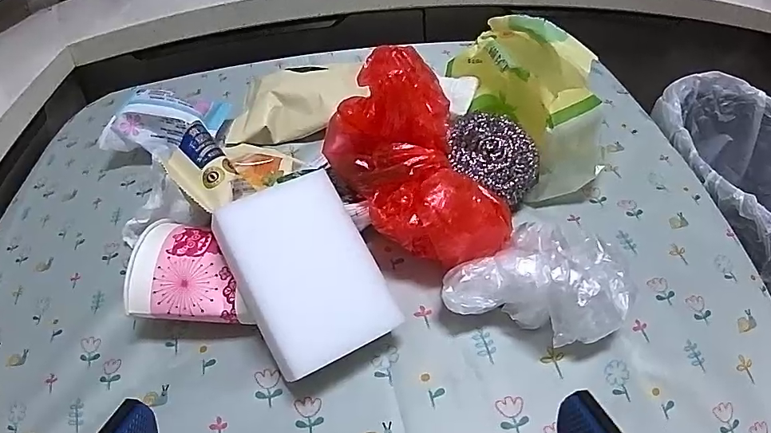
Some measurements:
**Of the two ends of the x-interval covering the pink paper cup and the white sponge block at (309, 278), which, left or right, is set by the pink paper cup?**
left

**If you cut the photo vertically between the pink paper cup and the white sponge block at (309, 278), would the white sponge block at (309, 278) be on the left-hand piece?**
no

